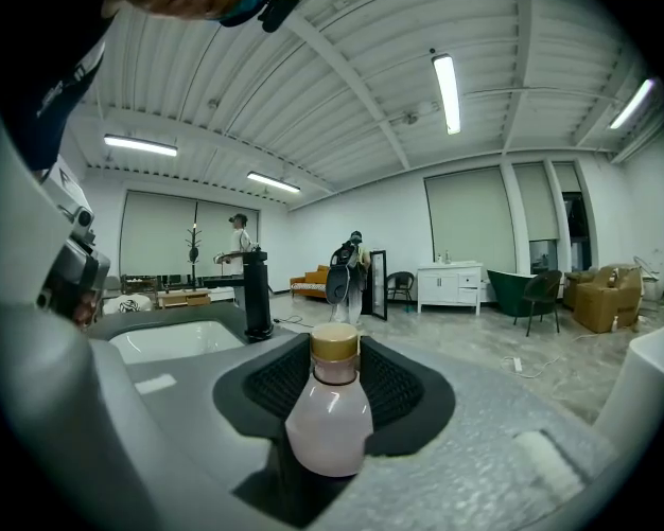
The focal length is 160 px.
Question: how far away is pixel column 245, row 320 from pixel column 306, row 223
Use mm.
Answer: About 4405 mm.

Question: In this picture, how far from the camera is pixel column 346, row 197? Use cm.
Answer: About 371.4 cm.

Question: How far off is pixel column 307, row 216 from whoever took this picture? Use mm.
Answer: About 4518 mm.

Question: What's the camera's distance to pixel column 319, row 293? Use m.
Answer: About 3.628 m.

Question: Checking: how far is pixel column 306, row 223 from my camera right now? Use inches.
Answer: About 179.5 in.

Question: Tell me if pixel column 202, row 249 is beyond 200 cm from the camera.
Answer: Yep.

